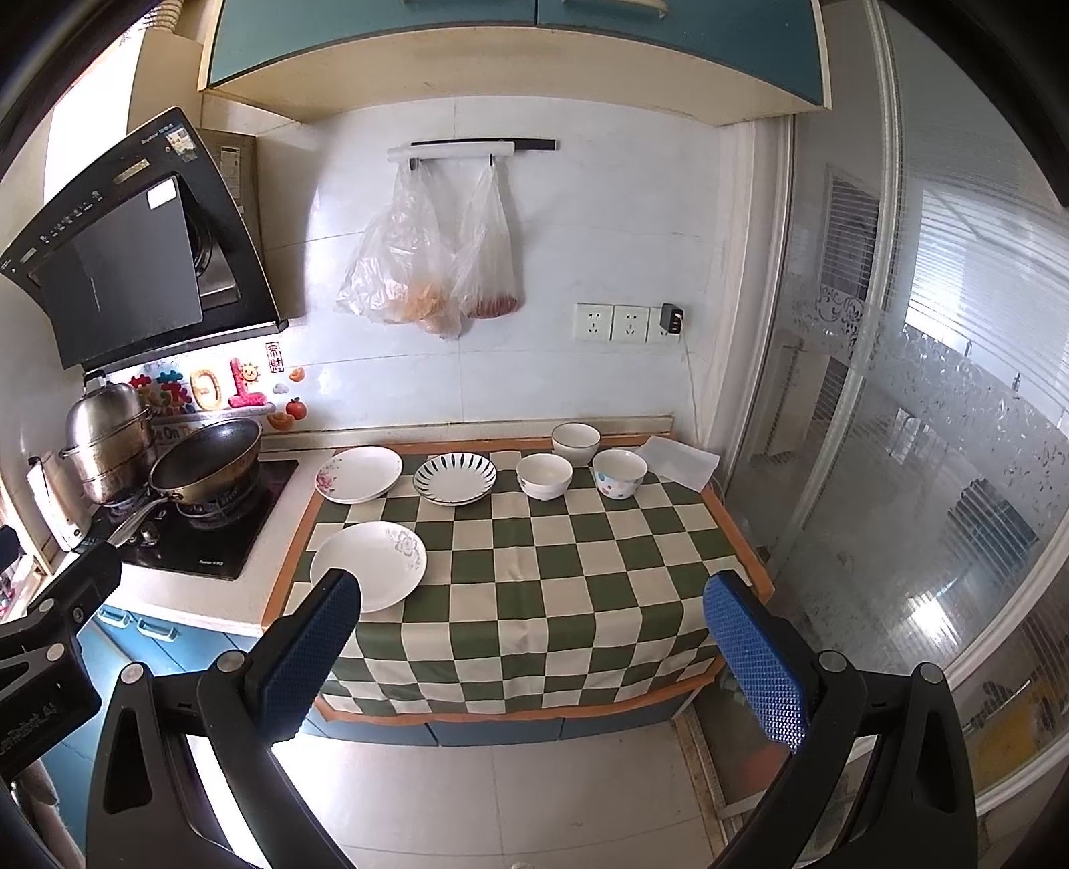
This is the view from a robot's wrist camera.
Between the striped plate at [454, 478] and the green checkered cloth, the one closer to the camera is the green checkered cloth.
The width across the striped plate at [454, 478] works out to 18 cm.
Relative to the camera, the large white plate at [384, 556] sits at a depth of 69 cm.
